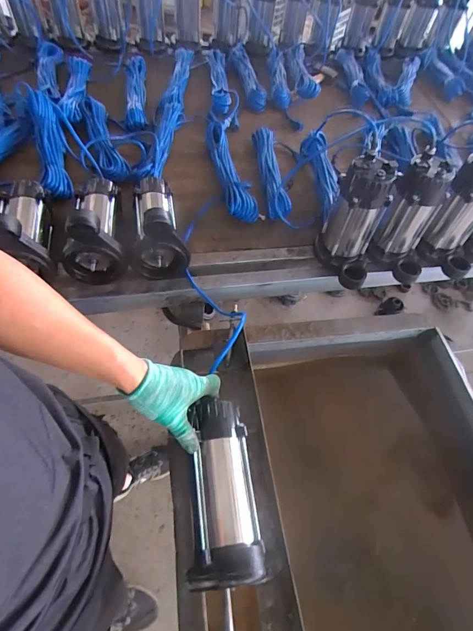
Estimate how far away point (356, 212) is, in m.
0.69
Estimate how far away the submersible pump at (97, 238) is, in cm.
75.6
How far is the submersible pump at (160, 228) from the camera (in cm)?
77.8
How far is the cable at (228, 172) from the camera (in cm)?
97.3
